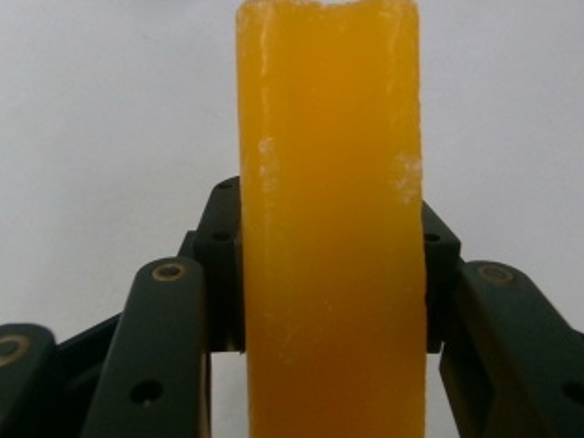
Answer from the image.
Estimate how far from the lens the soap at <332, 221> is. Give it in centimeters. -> The camera is 7.4 cm from the soap at <332, 221>.
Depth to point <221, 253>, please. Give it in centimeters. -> Close to 8.2 cm.
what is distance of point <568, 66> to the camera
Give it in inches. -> That's 7.4 in.
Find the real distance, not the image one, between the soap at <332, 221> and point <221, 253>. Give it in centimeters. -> Roughly 2.4 cm in a straight line.
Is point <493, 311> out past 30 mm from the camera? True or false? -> True.
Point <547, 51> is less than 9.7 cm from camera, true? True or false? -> False.
